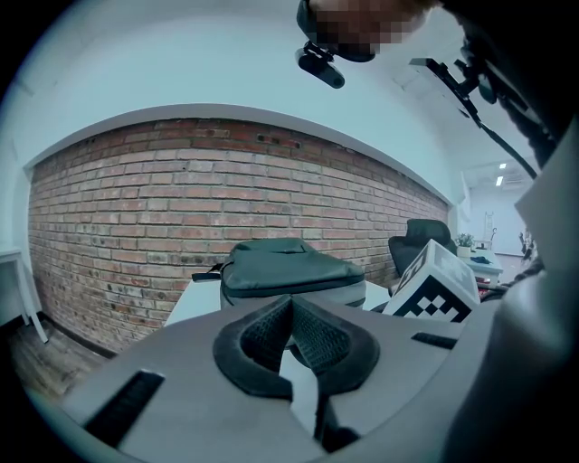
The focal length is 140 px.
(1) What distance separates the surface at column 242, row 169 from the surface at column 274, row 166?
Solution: 15 centimeters
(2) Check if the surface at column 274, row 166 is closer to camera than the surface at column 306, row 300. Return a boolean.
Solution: false
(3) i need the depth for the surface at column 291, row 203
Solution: 67 centimeters
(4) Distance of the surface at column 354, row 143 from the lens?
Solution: 68 centimeters
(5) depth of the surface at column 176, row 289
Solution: 50 centimeters
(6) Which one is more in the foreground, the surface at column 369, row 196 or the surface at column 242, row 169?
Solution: the surface at column 242, row 169
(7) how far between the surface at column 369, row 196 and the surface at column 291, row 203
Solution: 58 centimeters
